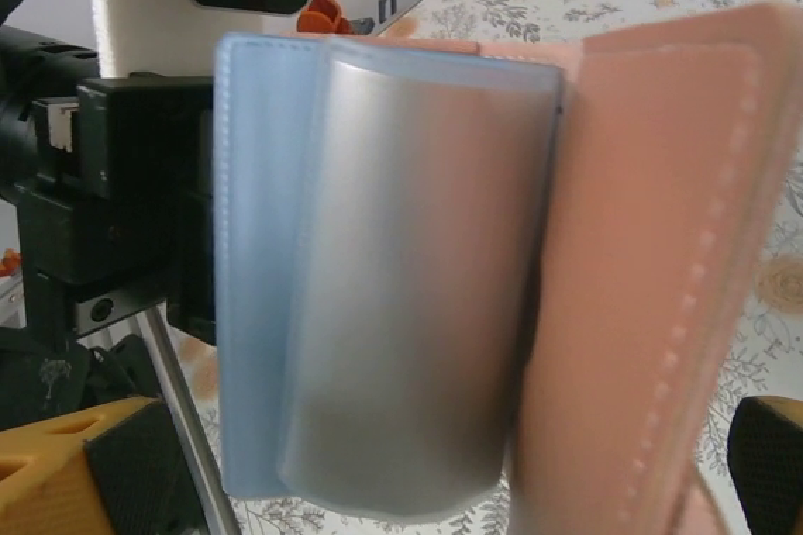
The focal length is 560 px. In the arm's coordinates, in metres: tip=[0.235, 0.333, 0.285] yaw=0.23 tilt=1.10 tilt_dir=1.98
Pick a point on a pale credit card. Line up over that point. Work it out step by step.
Pale credit card: pixel (406, 282)
Where the gripper would land: (452, 426)
Error right in the image ≈ 0.001 m
Error up in the image ≈ 0.016 m
Image right, in the arm's axes = (cos(yaw), sin(yaw)) = (cos(0.23), sin(0.23)) = (0.974, 0.228)
Image up, in the arm's axes = (-sin(yaw), cos(yaw)) = (-0.228, 0.974)
Move = error right · image right + error up · image up = 0.001 · (0.974, 0.228) + 0.016 · (-0.228, 0.974) = (-0.003, 0.016) m
Target = tip + move = (0.235, 0.333) + (-0.003, 0.016) = (0.232, 0.349) m
Distance to move = √((-0.003)² + 0.016²) = 0.016 m
Lined up before moving (within 0.02 m)? 0.016 < 0.02, so yes
